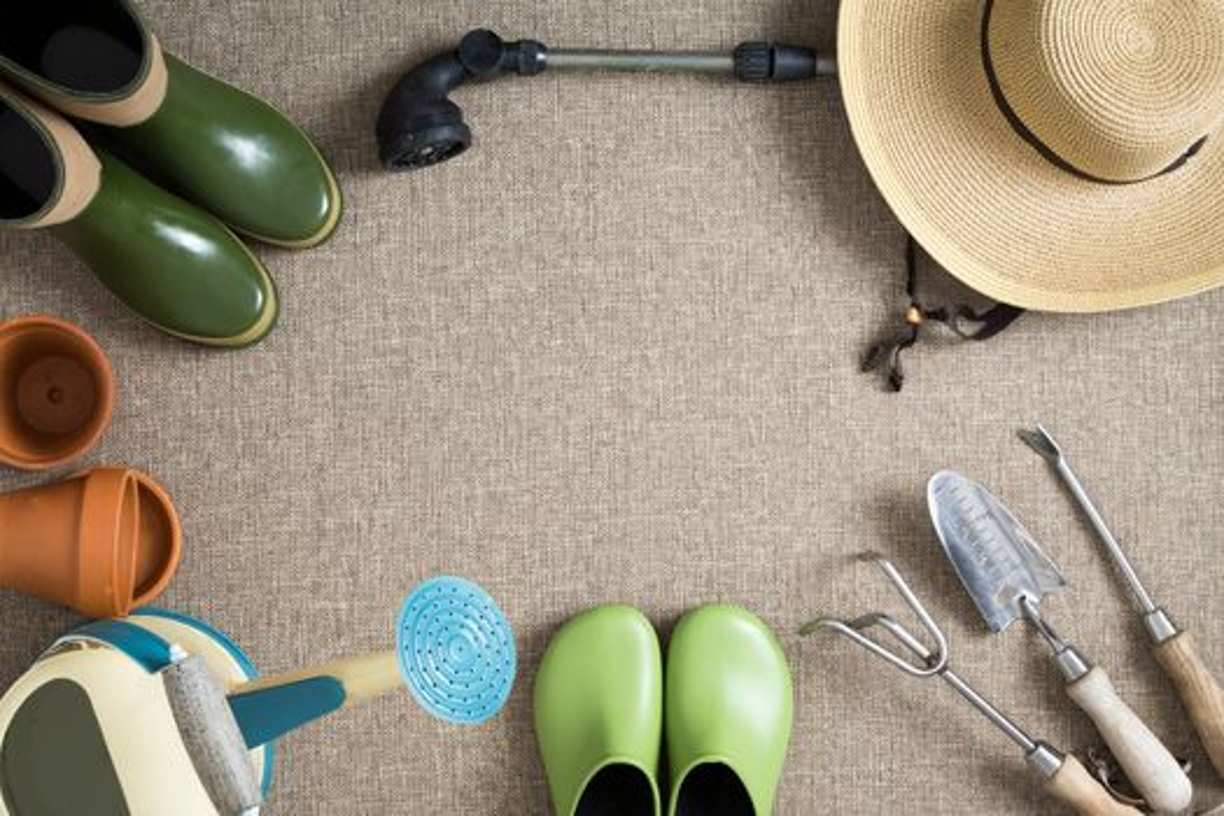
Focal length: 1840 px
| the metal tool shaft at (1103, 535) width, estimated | 0.01 meters |
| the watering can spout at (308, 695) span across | 0.04 meters |
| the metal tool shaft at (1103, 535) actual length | 0.20 meters |
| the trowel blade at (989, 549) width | 0.06 meters |
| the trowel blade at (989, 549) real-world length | 0.13 meters |
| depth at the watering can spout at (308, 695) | 1.32 meters |
